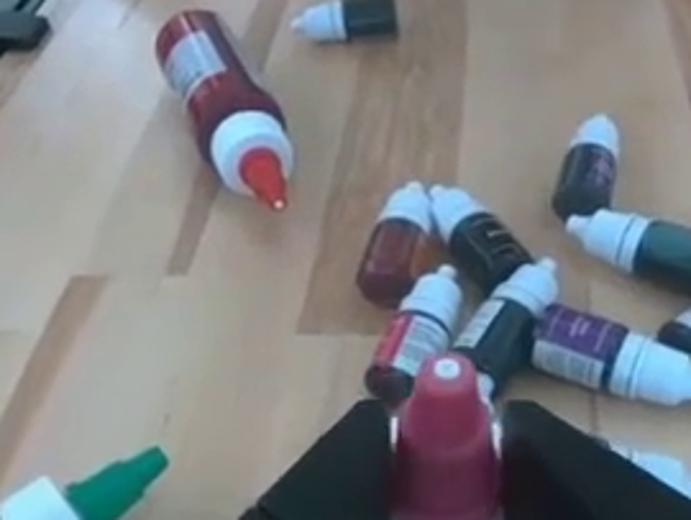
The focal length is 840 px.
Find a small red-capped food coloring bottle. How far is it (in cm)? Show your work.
Location: (236, 113)
Endpoints: (194, 129), (268, 92)
Size in the image = sqrt((268 - 194)**2 + (129 - 92)**2) = 83 px
Real size ~ 3.0 cm
Distance = focal length * real size / size in the image = 840 * 3.0 / 83 = 30.4 cm
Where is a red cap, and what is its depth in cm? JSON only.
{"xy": [446, 459], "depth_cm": 9.9}
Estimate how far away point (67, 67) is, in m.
0.397
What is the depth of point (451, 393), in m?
0.097
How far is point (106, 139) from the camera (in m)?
0.351
